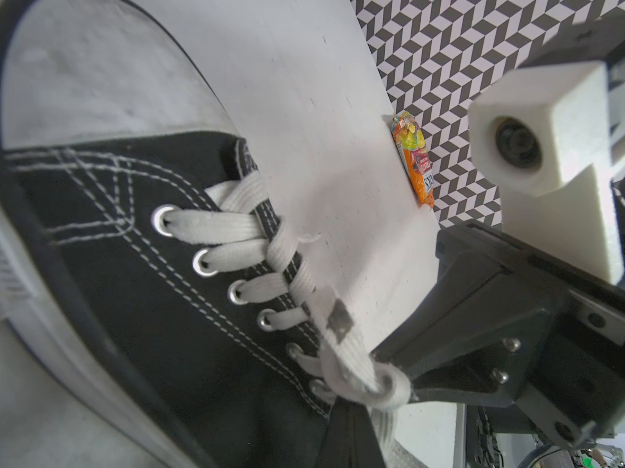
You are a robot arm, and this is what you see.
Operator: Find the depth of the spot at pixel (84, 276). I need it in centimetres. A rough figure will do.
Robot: 7 centimeters
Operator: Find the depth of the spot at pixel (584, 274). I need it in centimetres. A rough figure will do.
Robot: 10 centimeters
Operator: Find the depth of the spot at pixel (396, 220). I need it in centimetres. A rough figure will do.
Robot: 35 centimeters
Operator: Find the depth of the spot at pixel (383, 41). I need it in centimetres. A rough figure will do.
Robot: 53 centimeters
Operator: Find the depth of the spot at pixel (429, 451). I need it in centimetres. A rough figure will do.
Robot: 24 centimeters
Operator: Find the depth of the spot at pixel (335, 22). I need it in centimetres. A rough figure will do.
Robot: 43 centimeters
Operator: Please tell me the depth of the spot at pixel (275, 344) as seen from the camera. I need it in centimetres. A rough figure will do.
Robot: 11 centimeters
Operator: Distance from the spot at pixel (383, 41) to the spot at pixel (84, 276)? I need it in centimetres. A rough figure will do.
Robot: 62 centimeters
